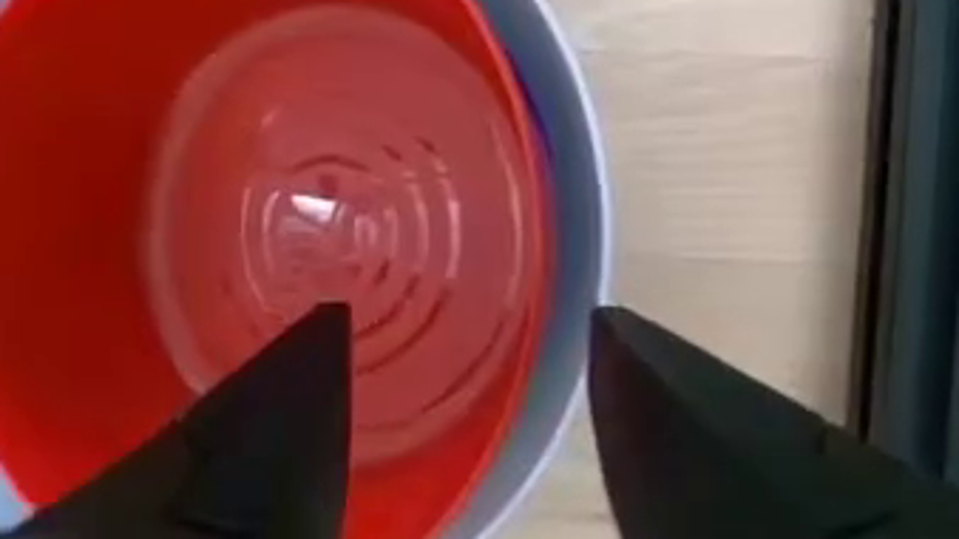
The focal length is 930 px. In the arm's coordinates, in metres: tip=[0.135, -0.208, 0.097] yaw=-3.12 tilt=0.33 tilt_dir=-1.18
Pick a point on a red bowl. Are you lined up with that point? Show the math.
Red bowl: pixel (234, 197)
Spot straight below the gripper: (495, 260)
Error right in the image: about -0.060 m
Error up in the image: about 0.012 m
Image right, in the arm's axes = (cos(yaw), sin(yaw)) = (cos(-3.12), sin(-3.12)) = (-1.000, -0.022)
Image up, in the arm's axes = (-sin(yaw), cos(yaw)) = (0.022, -1.000)
Move = error right * image right + error up * image up = -0.060 * (-1.000, -0.022) + 0.012 * (0.022, -1.000) = (0.060, -0.011) m
Goal = tip + move = (0.135, -0.208) + (0.060, -0.011) = (0.195, -0.219) m
Distance to move = sqrt(0.060^2 + (-0.011)^2) = 0.061 m
Lined up (within 0.02 m)? 0.061 >= 0.02, so no
